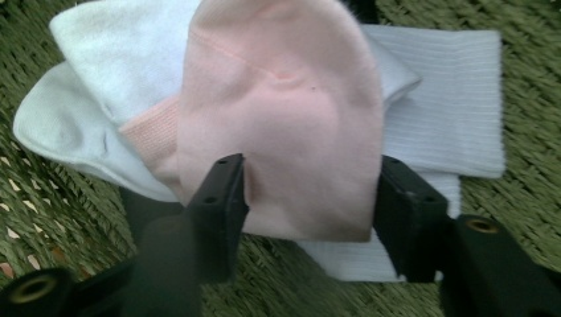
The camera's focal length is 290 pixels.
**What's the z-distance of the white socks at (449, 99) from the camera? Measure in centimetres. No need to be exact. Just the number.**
13

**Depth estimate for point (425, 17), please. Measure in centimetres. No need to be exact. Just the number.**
15

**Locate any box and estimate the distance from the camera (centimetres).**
Not in frame.

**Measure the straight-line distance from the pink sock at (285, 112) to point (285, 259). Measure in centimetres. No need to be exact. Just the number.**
8

